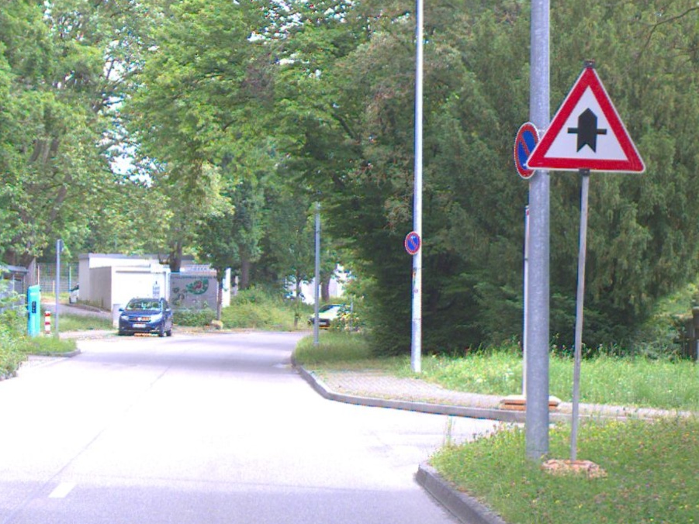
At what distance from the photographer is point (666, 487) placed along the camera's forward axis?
17494 mm

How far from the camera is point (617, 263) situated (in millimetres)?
52687

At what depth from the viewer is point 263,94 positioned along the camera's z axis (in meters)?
62.8

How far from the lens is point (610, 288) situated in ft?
174

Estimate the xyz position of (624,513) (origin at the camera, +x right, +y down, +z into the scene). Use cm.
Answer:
(148, 135, 1444)

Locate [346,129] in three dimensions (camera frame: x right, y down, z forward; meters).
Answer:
(-0.07, -3.24, 65.16)

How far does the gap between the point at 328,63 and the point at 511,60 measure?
7.73 meters

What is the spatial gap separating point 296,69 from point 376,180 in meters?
4.41

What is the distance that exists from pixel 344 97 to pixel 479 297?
343 inches

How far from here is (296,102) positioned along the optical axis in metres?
62.2

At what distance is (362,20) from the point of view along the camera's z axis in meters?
64.9

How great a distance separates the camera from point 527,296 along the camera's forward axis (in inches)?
2131

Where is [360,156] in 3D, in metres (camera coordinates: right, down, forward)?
(0.27, -2.54, 64.59)

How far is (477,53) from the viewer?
5659 centimetres

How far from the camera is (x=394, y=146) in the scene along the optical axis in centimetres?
5988

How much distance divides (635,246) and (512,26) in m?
5.53

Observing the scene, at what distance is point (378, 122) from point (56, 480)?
132ft
